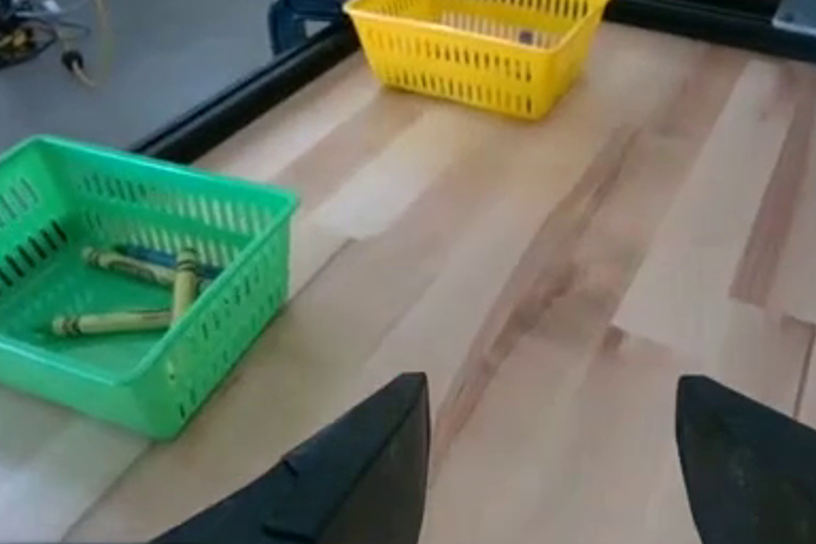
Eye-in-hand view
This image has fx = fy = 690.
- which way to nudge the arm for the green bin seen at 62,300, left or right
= left
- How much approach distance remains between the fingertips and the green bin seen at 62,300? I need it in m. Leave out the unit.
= 0.208
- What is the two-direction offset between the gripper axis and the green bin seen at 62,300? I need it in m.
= left by 0.217, down by 0.064
